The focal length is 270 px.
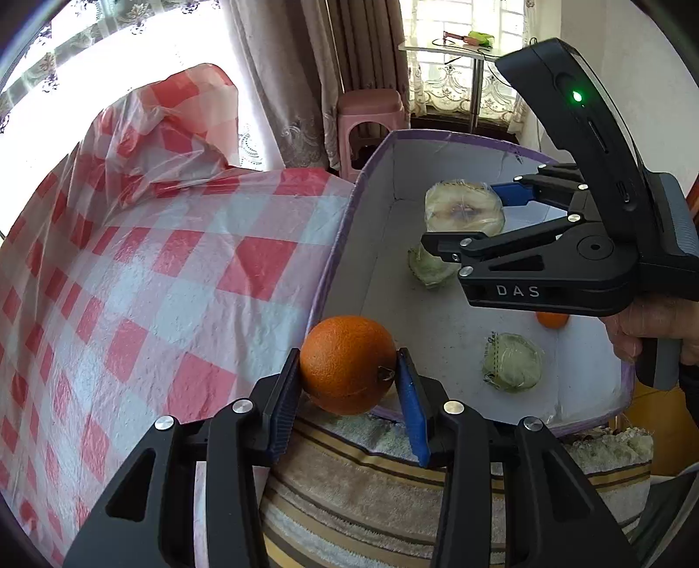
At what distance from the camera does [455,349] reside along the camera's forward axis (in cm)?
25.9

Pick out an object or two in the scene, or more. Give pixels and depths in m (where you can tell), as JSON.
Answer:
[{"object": "box", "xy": [371, 245]}, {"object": "striped towel", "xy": [393, 494], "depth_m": 0.115}, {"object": "pink stool", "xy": [371, 118], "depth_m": 0.931}, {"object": "red-checked plastic cloth", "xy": [153, 271], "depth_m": 0.226}]

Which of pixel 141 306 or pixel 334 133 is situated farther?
pixel 334 133

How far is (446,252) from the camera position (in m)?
0.154

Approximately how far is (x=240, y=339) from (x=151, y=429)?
0.391 ft

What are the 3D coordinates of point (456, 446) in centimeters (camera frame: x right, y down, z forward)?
(2.8, 4.1, 5.9)

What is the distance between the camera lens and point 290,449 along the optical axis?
154 mm

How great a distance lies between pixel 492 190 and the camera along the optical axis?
170 mm

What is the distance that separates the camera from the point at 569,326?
0.735 ft

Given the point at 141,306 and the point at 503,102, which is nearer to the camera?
the point at 141,306

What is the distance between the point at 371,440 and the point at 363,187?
0.217 meters

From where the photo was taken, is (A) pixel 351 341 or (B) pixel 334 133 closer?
(A) pixel 351 341

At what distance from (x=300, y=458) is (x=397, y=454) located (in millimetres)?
62

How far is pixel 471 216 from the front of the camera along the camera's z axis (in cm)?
16.6

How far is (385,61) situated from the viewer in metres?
1.002

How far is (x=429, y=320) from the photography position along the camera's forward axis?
281mm

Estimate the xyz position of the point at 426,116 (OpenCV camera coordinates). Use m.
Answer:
(0.488, -1.127, 1.436)

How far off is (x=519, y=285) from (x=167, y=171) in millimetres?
387
